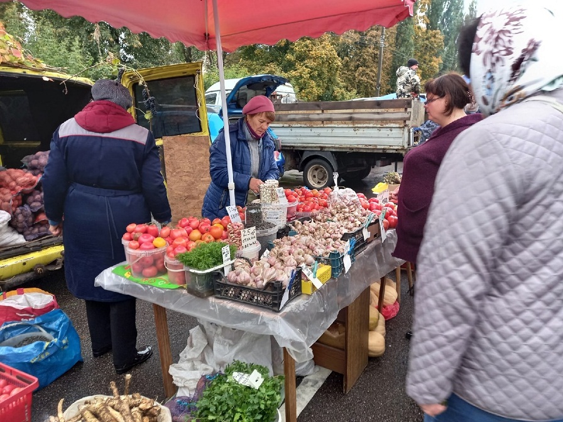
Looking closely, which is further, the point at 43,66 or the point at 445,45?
the point at 445,45

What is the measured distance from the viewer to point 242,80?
817 centimetres

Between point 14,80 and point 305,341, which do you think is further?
point 14,80

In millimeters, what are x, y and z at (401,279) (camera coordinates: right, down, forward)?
(1452, 827, 4672)

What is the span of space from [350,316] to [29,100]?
517 cm

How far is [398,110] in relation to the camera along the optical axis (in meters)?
7.11

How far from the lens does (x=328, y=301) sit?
219 cm

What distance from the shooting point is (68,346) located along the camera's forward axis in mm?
2871

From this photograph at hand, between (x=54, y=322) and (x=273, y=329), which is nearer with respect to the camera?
(x=273, y=329)

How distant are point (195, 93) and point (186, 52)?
11667mm

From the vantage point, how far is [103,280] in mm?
2475

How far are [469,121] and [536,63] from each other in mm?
1501

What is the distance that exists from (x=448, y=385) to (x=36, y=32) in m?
14.0

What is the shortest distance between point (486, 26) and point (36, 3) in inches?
108

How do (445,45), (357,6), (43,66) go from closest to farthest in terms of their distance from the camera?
1. (357,6)
2. (43,66)
3. (445,45)

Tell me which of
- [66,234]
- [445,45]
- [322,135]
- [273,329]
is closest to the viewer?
[273,329]

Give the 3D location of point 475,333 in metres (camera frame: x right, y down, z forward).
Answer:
(0.52, 0.32, 1.02)

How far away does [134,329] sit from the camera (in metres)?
2.95

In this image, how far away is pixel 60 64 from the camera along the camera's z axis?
390 inches

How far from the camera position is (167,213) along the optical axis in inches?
115

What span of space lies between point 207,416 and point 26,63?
4220 millimetres

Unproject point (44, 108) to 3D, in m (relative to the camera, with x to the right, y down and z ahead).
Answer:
(-3.24, -1.39, 5.25)

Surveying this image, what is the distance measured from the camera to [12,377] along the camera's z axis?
2.20 meters
